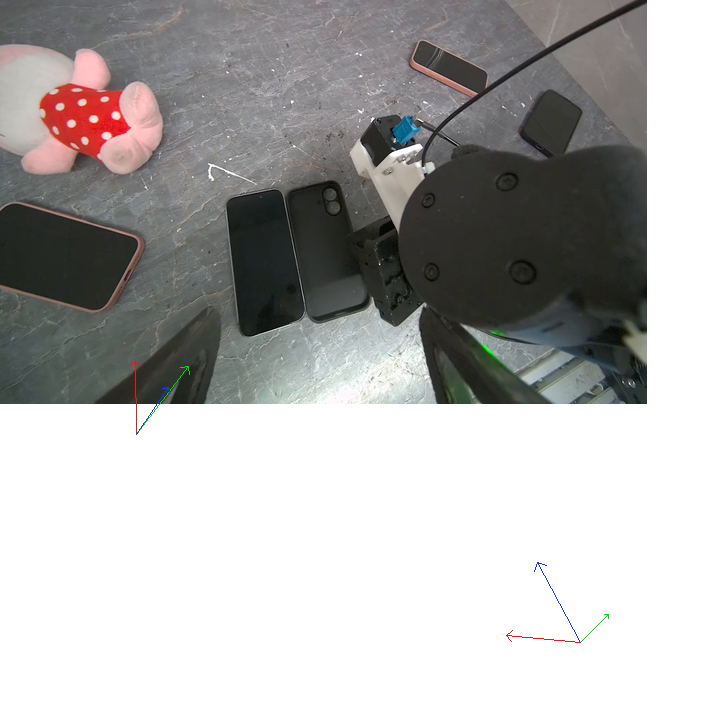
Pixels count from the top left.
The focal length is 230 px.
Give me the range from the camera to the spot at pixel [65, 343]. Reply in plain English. The spot at pixel [65, 343] sits about 21.9 centimetres away.
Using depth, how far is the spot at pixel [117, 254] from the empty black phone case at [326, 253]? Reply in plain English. They're about 22.5 centimetres apart.
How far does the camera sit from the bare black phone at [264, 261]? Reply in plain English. 26.8 centimetres or so.
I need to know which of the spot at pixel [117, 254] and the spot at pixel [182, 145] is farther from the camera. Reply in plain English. I think the spot at pixel [182, 145].
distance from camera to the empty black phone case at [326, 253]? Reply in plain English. It's 28.3 centimetres away.
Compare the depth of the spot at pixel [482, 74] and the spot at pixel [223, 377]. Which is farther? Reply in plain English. The spot at pixel [482, 74] is more distant.
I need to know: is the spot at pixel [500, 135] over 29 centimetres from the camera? Yes.
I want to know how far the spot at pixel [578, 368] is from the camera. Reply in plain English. I'd estimate 28.1 centimetres.
